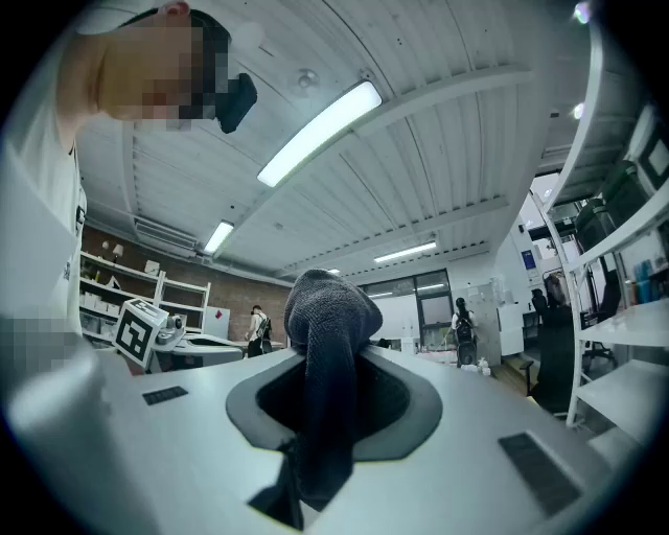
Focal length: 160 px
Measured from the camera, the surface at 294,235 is 298cm away.
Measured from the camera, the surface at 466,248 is 343cm away.
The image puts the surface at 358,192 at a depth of 199cm.
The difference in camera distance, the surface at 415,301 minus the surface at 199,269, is 106cm.
